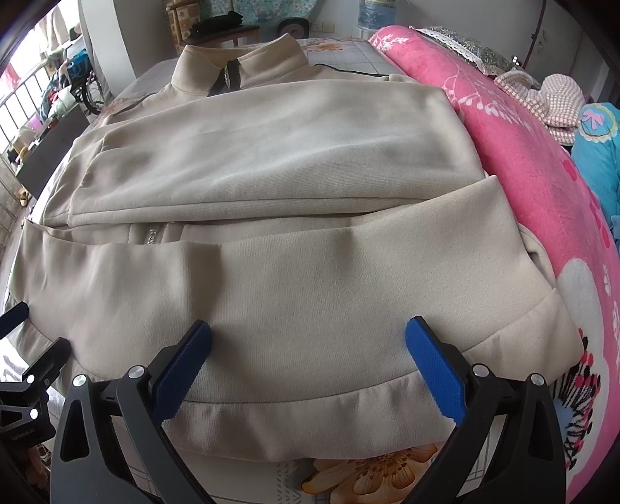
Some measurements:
> Estimate how far the spot at (434, 344) lies from the spot at (267, 352) in the physical scene.
~7.6 cm
> Estimate how far from the lens the spot at (267, 352) is.
~10.7 cm
> Is the spot at (135, 287) farther from the camera than the spot at (434, 344), or is it the other way around?
the spot at (135, 287)
> What is the distance between the camera and the spot at (394, 359)?
~10.5 cm
